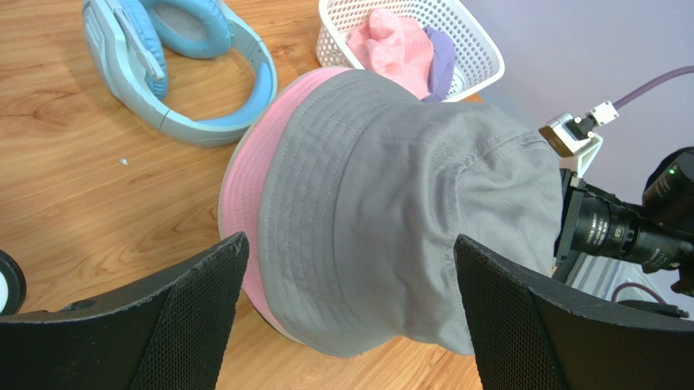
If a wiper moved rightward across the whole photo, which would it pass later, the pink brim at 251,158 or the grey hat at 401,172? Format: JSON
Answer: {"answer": "the grey hat"}
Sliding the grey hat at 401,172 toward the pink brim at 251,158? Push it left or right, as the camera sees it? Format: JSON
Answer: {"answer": "left"}
